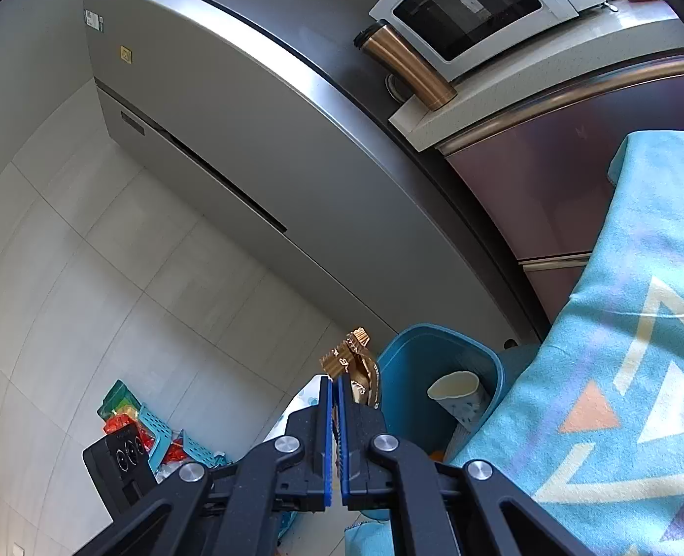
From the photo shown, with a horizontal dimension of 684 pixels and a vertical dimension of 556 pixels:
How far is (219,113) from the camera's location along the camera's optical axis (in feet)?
1.928

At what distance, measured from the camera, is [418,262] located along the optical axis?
27.22 inches

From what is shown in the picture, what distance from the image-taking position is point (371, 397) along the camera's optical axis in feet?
0.465

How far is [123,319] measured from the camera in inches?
40.87

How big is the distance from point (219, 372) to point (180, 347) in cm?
20.8

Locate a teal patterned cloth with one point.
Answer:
(625, 389)

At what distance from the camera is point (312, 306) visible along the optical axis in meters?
1.467

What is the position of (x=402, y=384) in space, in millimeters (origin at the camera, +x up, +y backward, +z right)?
(-145, -393, 85)

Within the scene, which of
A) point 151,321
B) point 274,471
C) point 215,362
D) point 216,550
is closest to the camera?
point 216,550

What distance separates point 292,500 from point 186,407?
133.6cm

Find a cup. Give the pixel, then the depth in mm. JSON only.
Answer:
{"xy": [457, 393], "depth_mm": 346}

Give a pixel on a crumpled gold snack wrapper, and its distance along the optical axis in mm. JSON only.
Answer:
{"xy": [358, 369], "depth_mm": 150}

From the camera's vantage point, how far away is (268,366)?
52.36 inches

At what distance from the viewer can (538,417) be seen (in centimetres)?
13.1

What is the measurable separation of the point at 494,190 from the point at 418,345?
0.349 metres

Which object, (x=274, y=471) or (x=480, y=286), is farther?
(x=480, y=286)

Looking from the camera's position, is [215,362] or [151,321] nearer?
[151,321]

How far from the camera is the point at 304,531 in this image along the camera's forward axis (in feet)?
3.257

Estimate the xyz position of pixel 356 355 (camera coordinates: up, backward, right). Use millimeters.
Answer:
(-40, -151, 7)

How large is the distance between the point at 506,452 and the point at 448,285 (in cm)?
58.9
